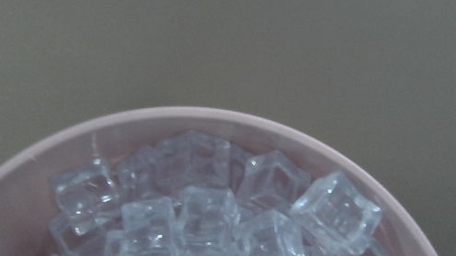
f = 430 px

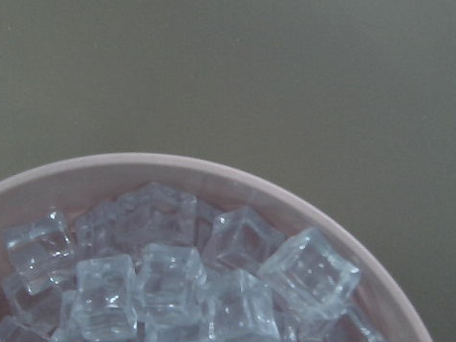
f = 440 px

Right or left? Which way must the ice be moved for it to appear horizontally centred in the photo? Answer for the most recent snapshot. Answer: left
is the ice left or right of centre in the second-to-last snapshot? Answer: right
